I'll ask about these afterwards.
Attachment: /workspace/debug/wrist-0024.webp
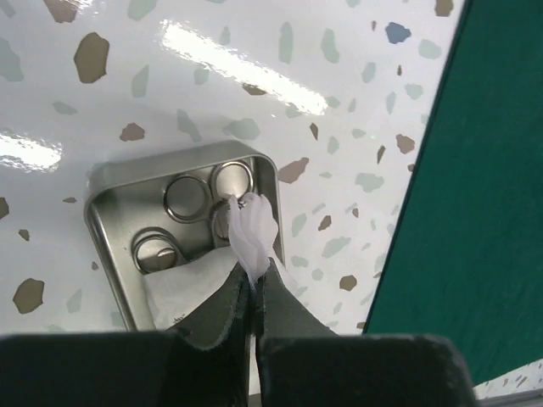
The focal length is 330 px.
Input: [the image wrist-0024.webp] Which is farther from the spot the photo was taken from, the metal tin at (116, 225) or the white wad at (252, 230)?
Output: metal tin
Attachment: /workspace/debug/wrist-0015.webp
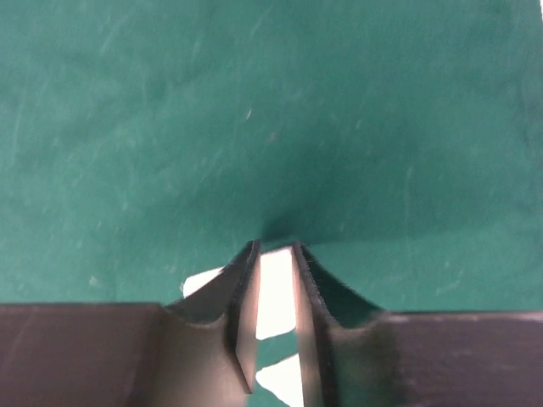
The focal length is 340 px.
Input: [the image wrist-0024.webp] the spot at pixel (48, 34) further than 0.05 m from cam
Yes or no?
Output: Yes
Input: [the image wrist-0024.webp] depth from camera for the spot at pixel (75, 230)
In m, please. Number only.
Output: 0.160
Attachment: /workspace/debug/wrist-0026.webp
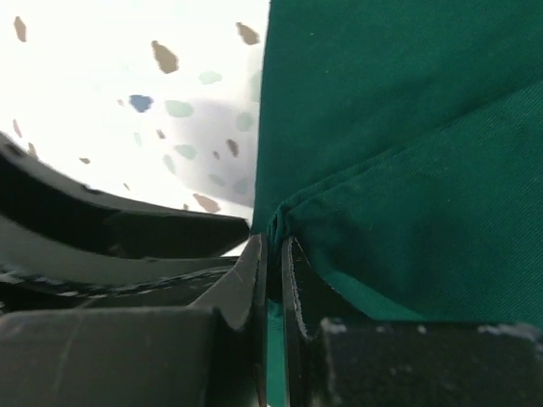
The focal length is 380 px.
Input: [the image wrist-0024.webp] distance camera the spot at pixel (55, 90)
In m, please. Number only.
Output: 0.135
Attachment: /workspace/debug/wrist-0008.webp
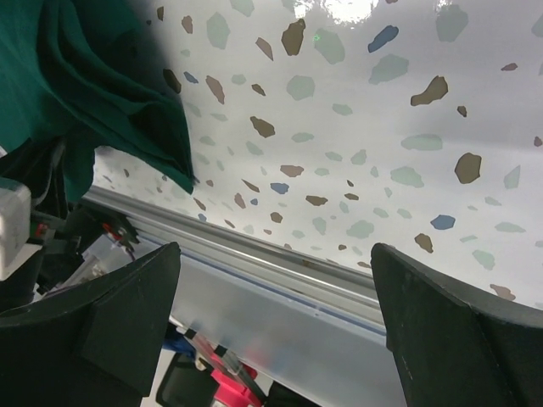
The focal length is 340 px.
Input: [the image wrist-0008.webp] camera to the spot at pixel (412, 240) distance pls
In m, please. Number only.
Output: 0.236
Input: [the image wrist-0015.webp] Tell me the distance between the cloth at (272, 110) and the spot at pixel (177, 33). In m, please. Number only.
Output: 0.042
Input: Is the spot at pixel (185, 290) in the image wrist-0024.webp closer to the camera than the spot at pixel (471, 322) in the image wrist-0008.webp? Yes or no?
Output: No
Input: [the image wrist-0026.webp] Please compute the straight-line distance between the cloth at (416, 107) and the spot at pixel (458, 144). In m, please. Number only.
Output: 0.019
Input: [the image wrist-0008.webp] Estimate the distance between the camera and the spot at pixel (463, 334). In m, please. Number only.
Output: 0.075
